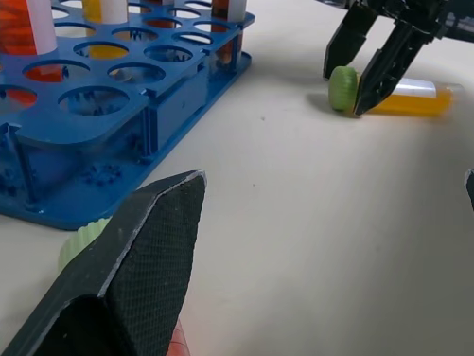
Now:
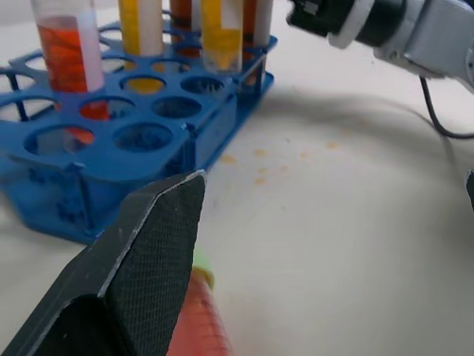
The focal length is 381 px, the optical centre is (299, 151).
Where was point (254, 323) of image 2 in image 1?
[215, 304]
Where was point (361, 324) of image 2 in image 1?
[337, 305]
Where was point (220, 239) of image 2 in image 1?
hidden
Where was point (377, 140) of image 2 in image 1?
[359, 119]
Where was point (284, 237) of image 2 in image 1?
[254, 213]
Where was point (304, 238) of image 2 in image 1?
[276, 214]
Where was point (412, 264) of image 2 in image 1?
[394, 242]
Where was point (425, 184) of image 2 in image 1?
[408, 162]
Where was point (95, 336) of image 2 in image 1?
on the gripper
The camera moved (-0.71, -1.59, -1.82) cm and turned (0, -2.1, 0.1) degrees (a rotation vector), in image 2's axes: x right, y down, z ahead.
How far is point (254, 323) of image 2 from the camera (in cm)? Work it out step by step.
Same point in image 1: (215, 304)
Lens distortion: small
Without the rotation = (215, 304) rotated by (0, 2.1, -0.1) degrees = (230, 303)
Disparity in x = 230 - 254 = -24 px
Pixels from centre = 230 - 299 = -69 px
Depth = (focal length * move right - pixels from centre * move ahead) / disparity = (381 * (-0.71) - (-69) * (-1.82)) / (-24) = (-270.51 - 125.58) / (-24) = -396.09 / (-24) = 16.5 cm
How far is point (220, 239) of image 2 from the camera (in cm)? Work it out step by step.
Same point in image 1: hidden, so can't triangulate
Estimated depth ~ 20.1 cm
